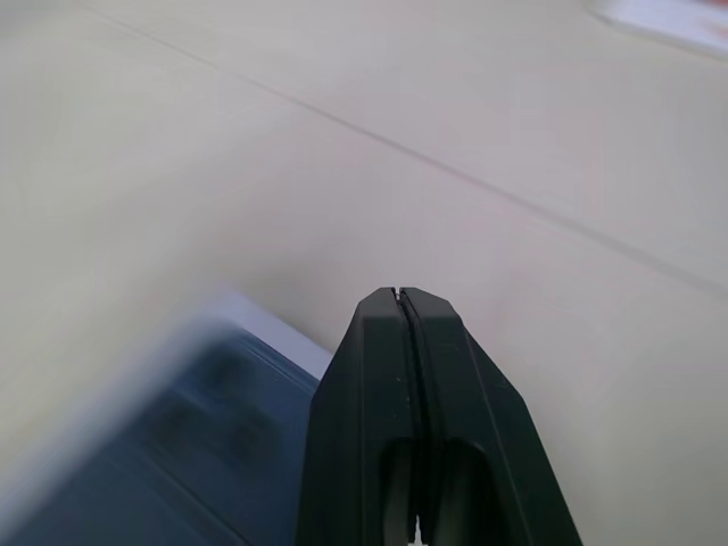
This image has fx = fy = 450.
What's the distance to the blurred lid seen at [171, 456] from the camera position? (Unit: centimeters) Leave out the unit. 12.1
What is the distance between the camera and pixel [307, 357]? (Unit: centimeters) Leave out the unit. 14.7
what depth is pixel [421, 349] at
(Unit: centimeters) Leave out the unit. 7.0
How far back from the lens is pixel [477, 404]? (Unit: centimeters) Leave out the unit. 6.2
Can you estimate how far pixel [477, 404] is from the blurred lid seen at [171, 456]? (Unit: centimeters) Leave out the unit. 9.5
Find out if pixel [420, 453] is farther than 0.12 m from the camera No.
